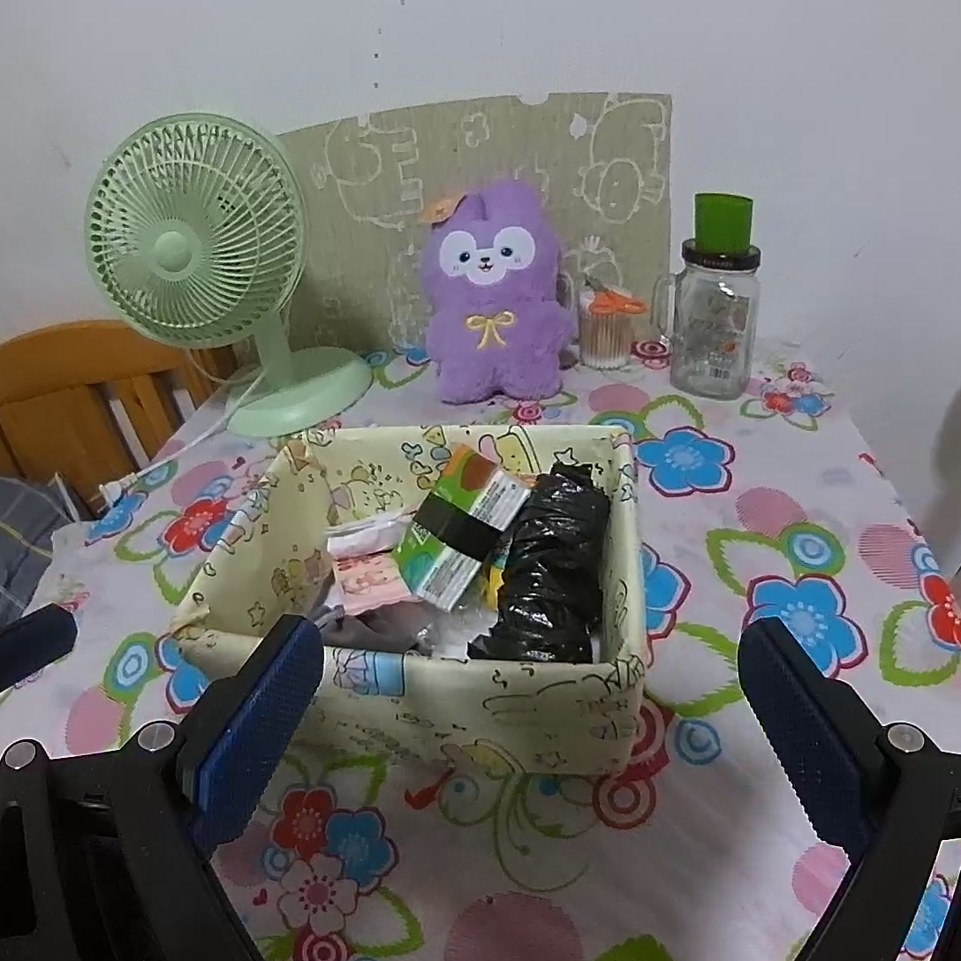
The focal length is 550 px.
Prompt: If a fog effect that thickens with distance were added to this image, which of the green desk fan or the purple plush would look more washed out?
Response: the purple plush

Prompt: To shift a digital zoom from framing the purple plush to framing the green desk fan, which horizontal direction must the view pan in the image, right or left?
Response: left

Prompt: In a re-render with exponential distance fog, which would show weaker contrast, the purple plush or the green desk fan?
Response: the purple plush

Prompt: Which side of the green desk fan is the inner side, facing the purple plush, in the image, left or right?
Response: right

